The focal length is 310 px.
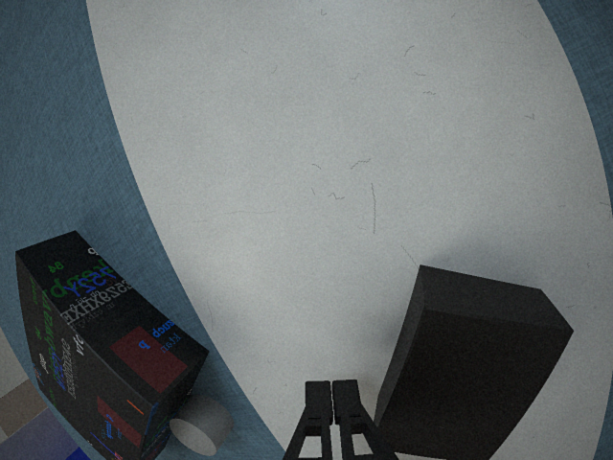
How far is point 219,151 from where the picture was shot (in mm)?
128

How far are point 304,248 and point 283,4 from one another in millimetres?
103

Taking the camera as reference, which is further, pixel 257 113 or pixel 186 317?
pixel 186 317

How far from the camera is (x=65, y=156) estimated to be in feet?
0.546

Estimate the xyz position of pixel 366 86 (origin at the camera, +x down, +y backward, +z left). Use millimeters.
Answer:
(-52, -105, -22)

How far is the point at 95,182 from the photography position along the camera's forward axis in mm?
161

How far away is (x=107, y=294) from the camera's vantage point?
6.09 inches

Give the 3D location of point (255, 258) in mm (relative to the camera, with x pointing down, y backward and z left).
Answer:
(13, -136, 23)

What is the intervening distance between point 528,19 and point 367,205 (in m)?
0.100

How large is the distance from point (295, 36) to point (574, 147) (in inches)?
4.60

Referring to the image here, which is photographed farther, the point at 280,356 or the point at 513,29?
the point at 280,356

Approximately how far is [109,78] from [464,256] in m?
0.199

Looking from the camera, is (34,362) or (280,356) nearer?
(280,356)

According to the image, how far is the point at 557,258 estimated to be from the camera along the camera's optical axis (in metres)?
0.097

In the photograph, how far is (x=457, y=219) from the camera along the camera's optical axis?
107 mm

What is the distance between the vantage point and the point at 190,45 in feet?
0.392

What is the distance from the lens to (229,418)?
0.175 m
